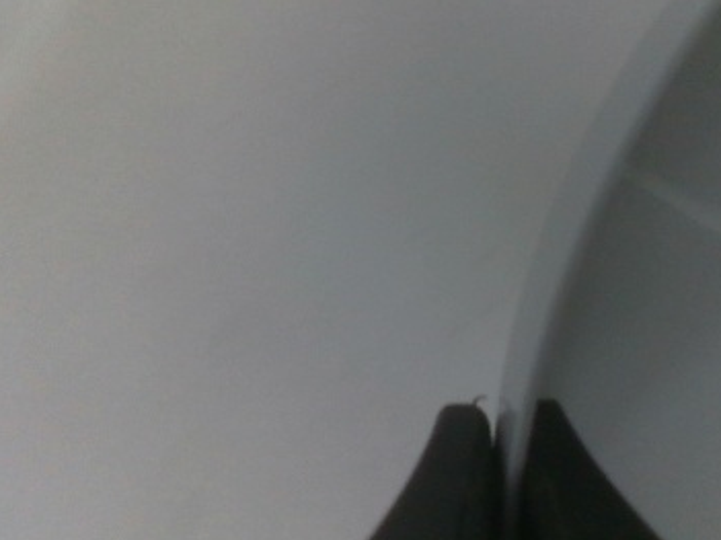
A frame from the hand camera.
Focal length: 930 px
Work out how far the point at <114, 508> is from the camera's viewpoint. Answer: 22.3 centimetres.
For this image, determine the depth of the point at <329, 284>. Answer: 22.4 centimetres.
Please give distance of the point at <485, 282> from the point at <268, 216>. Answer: 5.5 centimetres.
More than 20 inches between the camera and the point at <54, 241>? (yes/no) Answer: No.
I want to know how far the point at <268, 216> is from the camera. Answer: 22.1 centimetres.
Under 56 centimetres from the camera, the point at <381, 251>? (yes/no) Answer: Yes.
